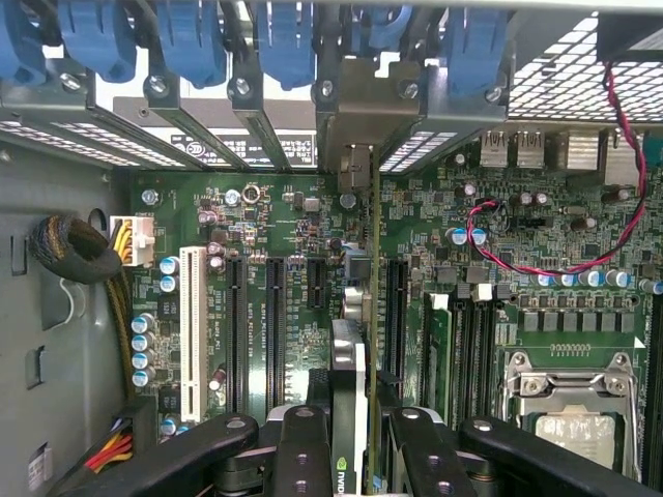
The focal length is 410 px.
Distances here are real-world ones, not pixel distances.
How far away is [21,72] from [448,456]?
0.125 metres

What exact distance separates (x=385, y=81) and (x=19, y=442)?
17.1 centimetres

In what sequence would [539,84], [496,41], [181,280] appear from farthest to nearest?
[181,280], [539,84], [496,41]

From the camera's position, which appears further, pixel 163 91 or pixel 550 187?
pixel 550 187

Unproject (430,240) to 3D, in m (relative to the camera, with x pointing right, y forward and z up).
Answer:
(0.052, 0.211, 0.006)

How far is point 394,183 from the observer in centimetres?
20.9

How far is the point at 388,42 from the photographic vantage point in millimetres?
93

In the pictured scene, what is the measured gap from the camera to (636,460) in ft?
0.709

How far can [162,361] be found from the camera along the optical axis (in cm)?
20.9

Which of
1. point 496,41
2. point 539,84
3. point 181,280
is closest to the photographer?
point 496,41

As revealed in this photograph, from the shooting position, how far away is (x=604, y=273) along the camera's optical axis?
213 mm

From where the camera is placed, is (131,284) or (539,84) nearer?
(539,84)

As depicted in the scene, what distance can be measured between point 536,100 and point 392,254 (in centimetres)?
9.5

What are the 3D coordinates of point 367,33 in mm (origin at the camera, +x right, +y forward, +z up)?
(8, 92, 50)

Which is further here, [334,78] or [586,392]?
[586,392]

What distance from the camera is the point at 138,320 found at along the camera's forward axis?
20.2 cm

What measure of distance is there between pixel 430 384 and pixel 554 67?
157 millimetres

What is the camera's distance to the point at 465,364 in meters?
0.213

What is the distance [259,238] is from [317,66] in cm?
12.3

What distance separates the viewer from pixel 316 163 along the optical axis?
19.1cm

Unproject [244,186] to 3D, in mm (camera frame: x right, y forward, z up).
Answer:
(-44, 208, 34)

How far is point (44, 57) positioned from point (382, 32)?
0.254 ft

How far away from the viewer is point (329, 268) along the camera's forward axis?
21.0 cm
